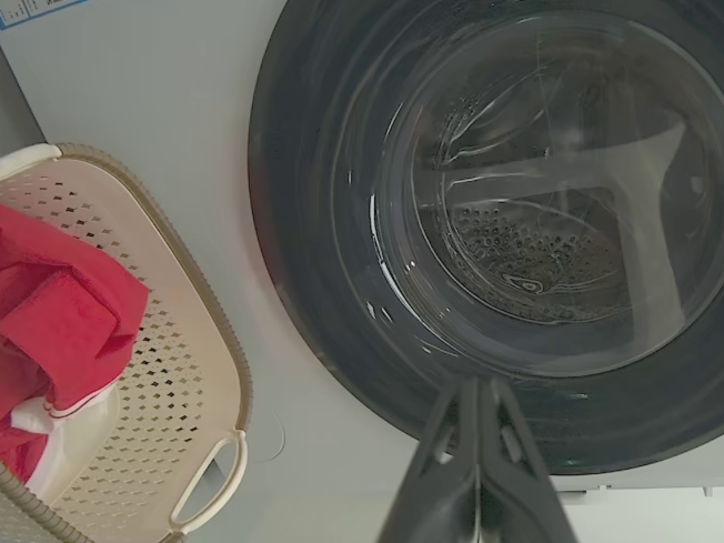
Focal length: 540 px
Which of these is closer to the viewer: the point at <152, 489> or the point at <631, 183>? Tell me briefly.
Looks like the point at <631, 183>.
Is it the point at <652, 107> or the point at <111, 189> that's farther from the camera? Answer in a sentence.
I think the point at <111, 189>.
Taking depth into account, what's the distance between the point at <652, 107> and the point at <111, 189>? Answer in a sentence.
The distance is about 405 millimetres.
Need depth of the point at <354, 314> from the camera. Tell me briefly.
Approximately 461 millimetres.
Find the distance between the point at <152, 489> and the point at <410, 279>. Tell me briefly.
~279 millimetres
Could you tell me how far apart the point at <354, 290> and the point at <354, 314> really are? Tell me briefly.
Roughly 21 millimetres in a straight line.
